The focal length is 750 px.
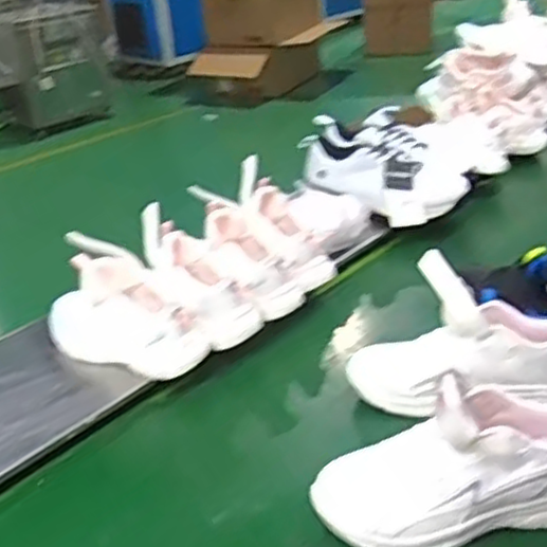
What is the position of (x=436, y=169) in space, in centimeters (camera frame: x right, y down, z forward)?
(29.1, -18.5, 132.7)

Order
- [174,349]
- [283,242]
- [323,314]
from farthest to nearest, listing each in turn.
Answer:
1. [323,314]
2. [283,242]
3. [174,349]

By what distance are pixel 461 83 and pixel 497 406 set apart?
105.1cm

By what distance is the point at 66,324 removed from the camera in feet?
3.233

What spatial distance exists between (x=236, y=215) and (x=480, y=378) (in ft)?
1.364

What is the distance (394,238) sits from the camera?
128.6 centimetres

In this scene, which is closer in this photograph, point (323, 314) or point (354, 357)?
point (354, 357)

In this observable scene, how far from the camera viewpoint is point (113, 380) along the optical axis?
0.968 meters

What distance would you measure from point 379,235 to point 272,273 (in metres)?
0.333

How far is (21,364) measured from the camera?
3.625 feet

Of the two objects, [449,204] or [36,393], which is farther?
[449,204]

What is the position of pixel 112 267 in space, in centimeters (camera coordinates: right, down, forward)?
(-20.4, -0.9, 97.0)

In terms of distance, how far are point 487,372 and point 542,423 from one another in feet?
0.388

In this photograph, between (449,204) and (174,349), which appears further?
(449,204)

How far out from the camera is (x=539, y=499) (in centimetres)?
70.8

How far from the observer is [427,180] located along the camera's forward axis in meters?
1.304

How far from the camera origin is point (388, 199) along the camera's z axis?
4.244ft

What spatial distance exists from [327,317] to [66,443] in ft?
1.572

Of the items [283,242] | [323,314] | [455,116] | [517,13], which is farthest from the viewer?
[517,13]

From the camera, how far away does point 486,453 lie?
2.245 ft

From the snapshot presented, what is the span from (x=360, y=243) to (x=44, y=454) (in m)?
0.610

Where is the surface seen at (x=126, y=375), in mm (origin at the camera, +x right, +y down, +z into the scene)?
(-184, 126, 964)

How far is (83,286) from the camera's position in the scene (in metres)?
0.960
